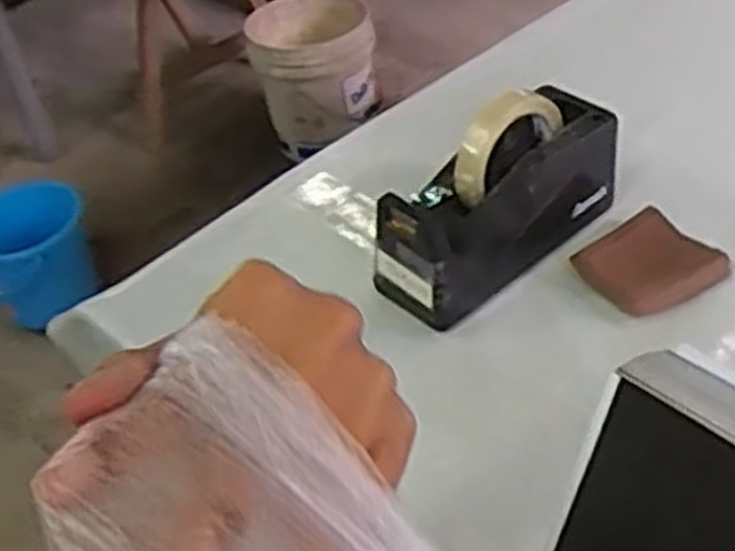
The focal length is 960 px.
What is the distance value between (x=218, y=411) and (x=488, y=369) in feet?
1.473

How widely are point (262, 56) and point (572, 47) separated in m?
1.444

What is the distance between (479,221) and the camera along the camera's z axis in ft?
2.288

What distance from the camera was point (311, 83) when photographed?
2362 millimetres

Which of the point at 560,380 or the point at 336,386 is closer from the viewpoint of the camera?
the point at 336,386

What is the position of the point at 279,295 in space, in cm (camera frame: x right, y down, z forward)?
(-2.4, 0.5, 25.8)

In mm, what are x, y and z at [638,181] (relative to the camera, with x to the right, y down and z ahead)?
(237, -82, 827)

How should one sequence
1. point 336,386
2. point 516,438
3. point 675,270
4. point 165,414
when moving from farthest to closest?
point 675,270 > point 516,438 > point 336,386 > point 165,414

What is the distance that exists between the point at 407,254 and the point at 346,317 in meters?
0.425

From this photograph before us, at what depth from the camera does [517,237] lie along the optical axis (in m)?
0.715

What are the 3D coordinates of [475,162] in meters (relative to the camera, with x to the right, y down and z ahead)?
(0.079, -0.082, 0.698)

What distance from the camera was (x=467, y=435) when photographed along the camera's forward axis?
0.628 metres

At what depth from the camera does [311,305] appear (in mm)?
260

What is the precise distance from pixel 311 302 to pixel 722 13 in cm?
86.4

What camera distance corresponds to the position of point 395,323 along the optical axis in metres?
0.717

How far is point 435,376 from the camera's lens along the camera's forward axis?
67.9 centimetres

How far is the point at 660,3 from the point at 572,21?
0.320 feet

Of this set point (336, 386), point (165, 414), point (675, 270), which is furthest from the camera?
point (675, 270)

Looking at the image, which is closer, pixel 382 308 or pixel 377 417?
pixel 377 417

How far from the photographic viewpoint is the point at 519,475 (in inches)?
23.13

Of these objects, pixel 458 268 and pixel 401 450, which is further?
pixel 458 268

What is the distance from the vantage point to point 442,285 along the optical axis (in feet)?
2.222

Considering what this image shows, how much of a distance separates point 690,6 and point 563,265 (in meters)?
0.426
